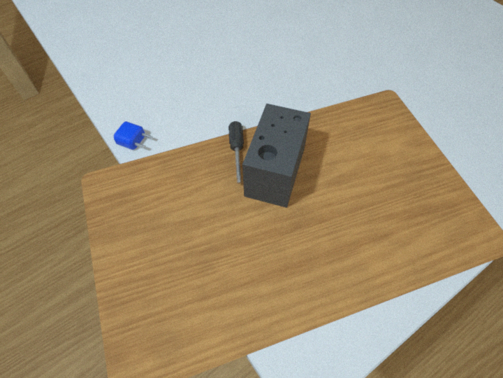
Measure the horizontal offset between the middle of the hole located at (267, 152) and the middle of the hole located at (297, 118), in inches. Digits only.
2.6
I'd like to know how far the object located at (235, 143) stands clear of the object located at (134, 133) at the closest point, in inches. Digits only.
4.3
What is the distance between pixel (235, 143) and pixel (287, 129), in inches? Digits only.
3.6
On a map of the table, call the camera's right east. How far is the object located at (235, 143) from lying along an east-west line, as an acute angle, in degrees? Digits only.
86
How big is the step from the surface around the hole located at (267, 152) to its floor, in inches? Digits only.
0.6
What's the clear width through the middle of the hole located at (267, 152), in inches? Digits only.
0.9
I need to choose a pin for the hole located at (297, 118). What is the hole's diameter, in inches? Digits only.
0.4
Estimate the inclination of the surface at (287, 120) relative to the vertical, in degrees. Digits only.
89
